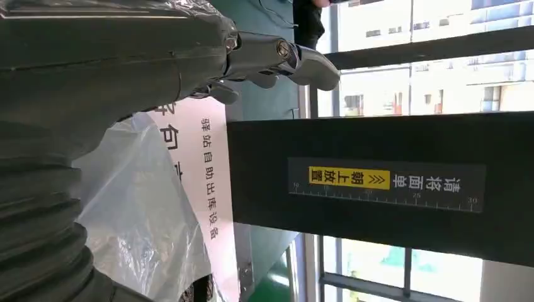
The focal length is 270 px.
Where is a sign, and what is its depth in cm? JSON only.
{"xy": [423, 185], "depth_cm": 26.7}
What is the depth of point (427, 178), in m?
0.26
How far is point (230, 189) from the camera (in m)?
0.38
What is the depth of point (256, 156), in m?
0.35
